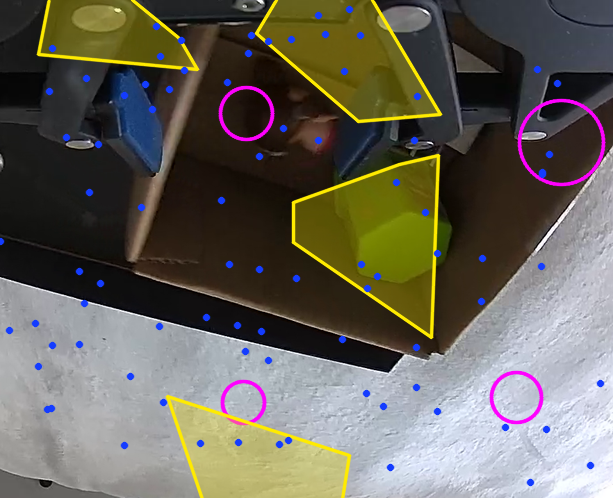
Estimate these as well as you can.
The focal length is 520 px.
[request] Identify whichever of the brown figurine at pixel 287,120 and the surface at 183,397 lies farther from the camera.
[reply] the surface at 183,397
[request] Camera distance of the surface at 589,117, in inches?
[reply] 7.1 inches
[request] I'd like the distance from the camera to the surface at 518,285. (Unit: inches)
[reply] 13.8 inches
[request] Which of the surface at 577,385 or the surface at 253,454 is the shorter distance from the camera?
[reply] the surface at 577,385
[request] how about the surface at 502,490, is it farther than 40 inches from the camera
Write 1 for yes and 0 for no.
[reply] 0
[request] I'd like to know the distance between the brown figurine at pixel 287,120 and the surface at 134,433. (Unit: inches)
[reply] 15.5 inches
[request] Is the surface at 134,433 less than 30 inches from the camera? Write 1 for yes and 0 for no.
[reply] 1
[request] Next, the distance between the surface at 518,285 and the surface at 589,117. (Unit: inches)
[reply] 7.5 inches
